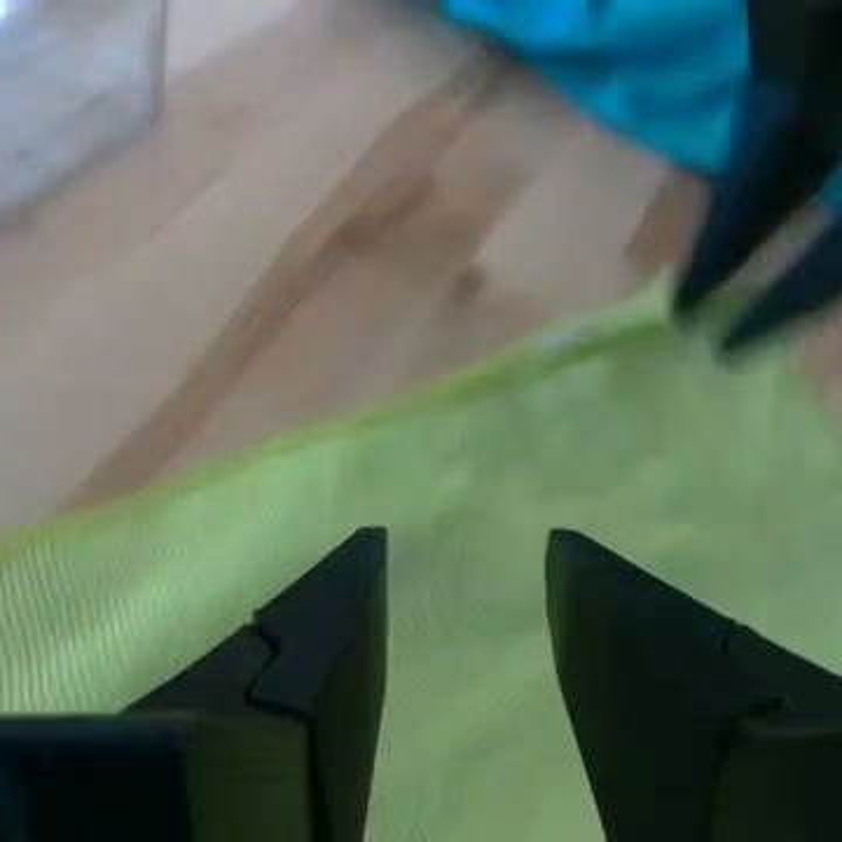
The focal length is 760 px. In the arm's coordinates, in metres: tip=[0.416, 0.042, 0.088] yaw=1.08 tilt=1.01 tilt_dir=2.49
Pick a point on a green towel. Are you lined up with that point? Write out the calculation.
Green towel: pixel (417, 515)
Where the gripper would land if lowered vertically: (356, 720)
Offset right in the picture ≈ 0.014 m
Offset up in the picture ≈ 0.054 m
Picture right, in the arm's axes = (cos(yaw), sin(yaw)) = (cos(1.08), sin(1.08)) = (0.471, 0.882)
Picture up, in the arm's axes = (-sin(yaw), cos(yaw)) = (-0.882, 0.471)
Move = offset right × picture right + offset up × picture up = 0.014 × (0.471, 0.882) + 0.054 × (-0.882, 0.471) = (-0.041, 0.038) m
Target = tip + move = (0.416, 0.042) + (-0.041, 0.038) = (0.375, 0.080) m
Length of the move = √((-0.041)² + 0.038²) = 0.056 m
Lined up (within 0.02 m)? 0.056 ≥ 0.02, so no
